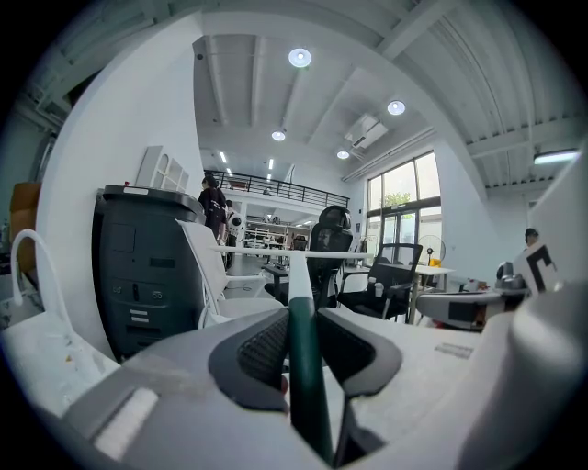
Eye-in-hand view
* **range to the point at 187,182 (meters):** 2.21
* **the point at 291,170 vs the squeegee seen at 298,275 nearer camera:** squeegee seen at 298,275
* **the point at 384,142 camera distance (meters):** 3.81
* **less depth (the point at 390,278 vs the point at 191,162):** point at 390,278
